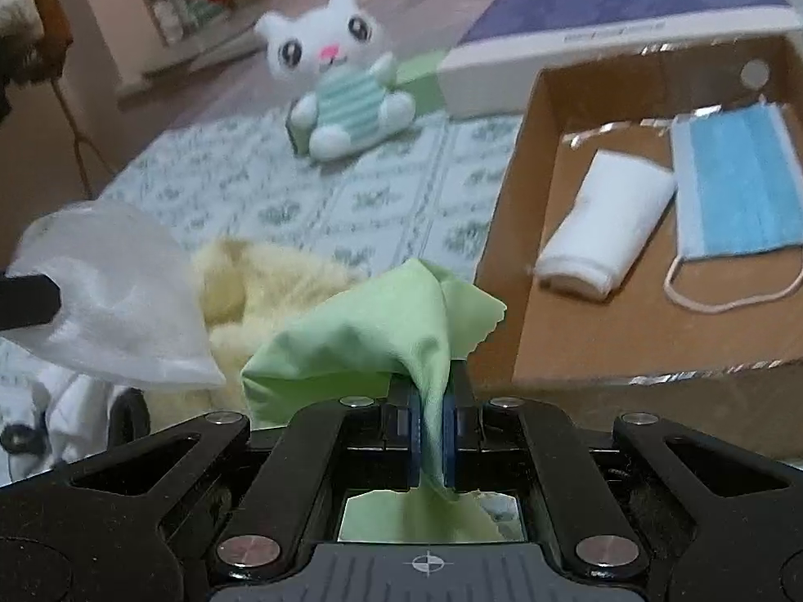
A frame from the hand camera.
How wide does the hand have to open to take the white towel located at x=625, y=191 (metres)? Return JSON. -> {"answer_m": 0.050}
Which one is less deep in the scene, the cardboard box located at x=567, y=22 or the blue face mask located at x=744, y=195? Return JSON. -> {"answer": "blue face mask"}
How far from the camera would you say the white towel located at x=625, y=191 is (metres)? Return JSON. -> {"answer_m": 0.375}
